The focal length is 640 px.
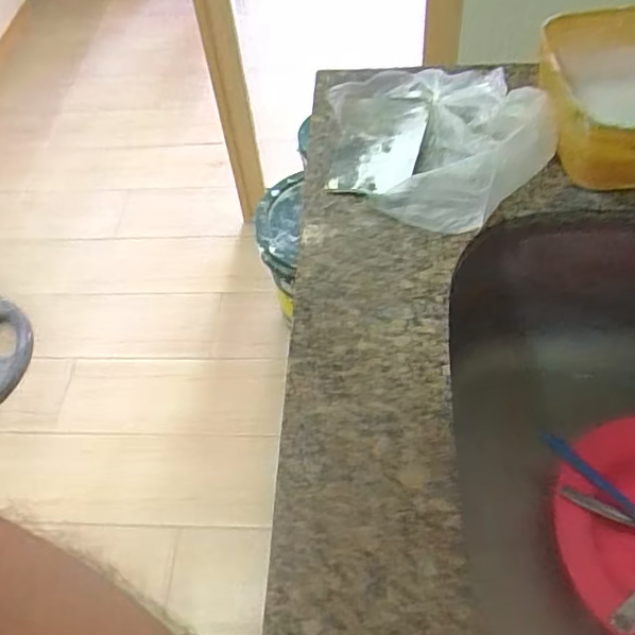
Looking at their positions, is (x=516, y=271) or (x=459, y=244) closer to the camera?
(x=459, y=244)

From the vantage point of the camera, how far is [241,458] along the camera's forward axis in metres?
1.370

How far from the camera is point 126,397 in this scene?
4.824 ft

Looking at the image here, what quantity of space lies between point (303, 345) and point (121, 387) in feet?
3.732

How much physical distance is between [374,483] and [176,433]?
3.605ft

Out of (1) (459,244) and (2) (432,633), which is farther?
(1) (459,244)

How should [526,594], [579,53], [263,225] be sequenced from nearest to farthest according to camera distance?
1. [526,594]
2. [579,53]
3. [263,225]

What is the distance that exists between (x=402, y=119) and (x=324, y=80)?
0.356 ft

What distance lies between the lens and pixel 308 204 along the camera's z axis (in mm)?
535

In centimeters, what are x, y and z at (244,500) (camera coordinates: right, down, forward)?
(-14.8, 37.4, 130.5)

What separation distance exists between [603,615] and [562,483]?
0.105 meters

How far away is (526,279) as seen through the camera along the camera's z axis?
59.4 cm

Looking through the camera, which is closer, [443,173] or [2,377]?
[443,173]

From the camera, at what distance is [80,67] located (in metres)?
2.260

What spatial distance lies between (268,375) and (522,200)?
102.2cm

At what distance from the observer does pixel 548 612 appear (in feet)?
1.755

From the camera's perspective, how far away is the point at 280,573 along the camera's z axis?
35.6 cm

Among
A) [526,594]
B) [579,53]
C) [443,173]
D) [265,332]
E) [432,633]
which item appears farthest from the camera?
[265,332]

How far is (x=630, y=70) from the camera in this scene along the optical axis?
2.060 feet

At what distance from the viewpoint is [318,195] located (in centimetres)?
54.2

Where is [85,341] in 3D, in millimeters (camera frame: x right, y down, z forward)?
(-562, 58, 1549)

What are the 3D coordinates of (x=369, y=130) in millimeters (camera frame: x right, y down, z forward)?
(46, -169, 576)

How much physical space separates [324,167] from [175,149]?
4.981 feet
